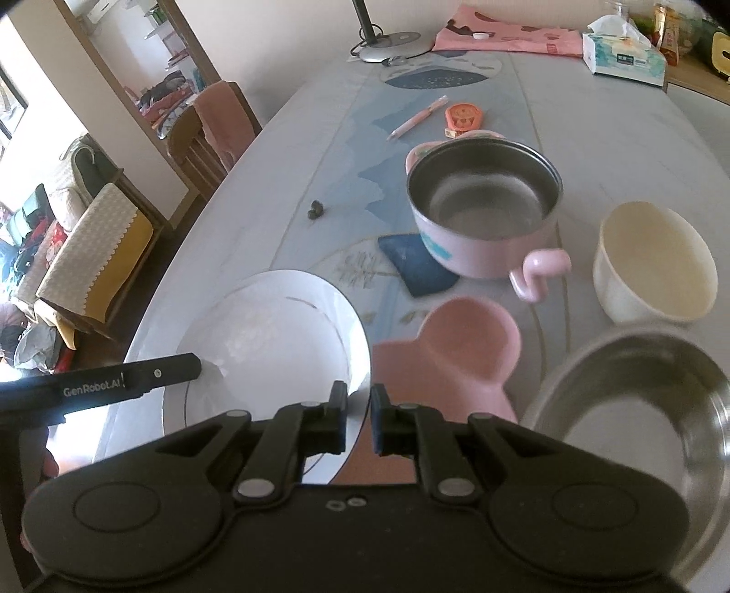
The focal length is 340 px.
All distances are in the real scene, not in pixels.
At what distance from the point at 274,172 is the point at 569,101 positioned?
47.8cm

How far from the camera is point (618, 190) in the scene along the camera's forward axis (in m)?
0.276

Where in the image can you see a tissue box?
(623, 57)

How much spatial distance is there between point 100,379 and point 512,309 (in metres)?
0.284

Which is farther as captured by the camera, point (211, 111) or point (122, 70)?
point (122, 70)

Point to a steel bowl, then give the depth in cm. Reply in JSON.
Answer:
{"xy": [638, 411], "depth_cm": 17.9}

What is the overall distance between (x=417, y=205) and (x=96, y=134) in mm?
2045

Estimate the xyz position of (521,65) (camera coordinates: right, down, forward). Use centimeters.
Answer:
(31.4, -47.0, 46.8)

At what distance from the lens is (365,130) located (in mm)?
460

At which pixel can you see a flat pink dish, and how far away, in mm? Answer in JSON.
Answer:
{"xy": [456, 347], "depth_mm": 235}

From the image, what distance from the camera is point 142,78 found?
2523 millimetres

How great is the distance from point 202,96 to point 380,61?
0.608 meters

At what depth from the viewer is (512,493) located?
5.1 cm

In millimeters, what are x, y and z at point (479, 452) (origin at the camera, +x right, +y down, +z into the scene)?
(30, 35, 74)

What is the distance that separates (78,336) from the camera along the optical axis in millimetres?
1463

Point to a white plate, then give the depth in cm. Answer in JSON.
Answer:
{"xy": [273, 329], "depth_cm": 19.0}

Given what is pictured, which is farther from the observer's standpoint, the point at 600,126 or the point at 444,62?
the point at 444,62

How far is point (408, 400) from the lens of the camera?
0.778ft

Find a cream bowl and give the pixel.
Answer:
(652, 260)

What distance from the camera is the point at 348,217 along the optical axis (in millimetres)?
369

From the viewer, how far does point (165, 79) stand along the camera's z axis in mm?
2775

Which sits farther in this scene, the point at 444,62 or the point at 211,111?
the point at 211,111
